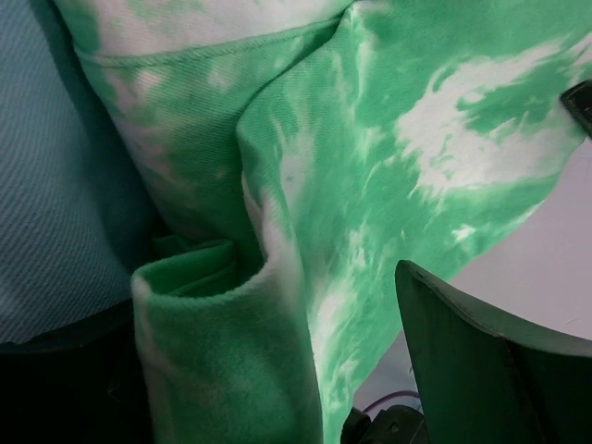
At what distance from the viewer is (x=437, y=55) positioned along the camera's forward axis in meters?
0.150

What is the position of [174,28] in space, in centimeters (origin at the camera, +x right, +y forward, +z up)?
(-2.8, 8.0, 4.4)

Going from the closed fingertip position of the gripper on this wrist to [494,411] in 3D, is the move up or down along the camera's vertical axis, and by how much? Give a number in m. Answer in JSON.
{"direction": "down", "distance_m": 0.018}

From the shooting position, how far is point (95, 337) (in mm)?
72

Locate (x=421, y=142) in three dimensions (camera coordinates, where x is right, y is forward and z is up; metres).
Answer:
(0.062, 0.186, 0.041)

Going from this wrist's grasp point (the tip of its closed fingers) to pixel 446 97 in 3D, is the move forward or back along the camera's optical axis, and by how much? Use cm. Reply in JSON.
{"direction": "forward", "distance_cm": 2.4}

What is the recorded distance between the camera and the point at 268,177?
94 mm

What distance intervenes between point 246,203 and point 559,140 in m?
0.205

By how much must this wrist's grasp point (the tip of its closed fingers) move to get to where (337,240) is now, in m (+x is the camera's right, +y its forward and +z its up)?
(0.015, 0.007, 0.012)

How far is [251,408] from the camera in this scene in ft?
0.238

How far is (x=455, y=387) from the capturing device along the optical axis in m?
0.088

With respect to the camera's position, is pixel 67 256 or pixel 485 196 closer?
pixel 67 256

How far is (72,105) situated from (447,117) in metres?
0.165

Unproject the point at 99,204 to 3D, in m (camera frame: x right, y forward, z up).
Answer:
(-0.053, 0.095, 0.005)

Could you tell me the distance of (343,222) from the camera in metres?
0.158

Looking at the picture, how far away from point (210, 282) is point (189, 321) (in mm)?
24

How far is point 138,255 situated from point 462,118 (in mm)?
168

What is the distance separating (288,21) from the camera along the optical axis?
0.333ft

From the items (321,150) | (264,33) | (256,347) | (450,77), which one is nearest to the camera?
(256,347)

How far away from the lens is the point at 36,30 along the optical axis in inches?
2.88

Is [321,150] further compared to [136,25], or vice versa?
[321,150]

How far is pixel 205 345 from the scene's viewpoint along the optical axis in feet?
0.220

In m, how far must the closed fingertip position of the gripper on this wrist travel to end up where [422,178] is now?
0.094

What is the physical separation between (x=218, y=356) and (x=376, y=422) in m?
0.356

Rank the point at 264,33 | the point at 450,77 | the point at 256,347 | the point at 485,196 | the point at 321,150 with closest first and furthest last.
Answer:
the point at 256,347 < the point at 264,33 < the point at 321,150 < the point at 450,77 < the point at 485,196

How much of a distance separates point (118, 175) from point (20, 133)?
0.029 metres

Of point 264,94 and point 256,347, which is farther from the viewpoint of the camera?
point 264,94
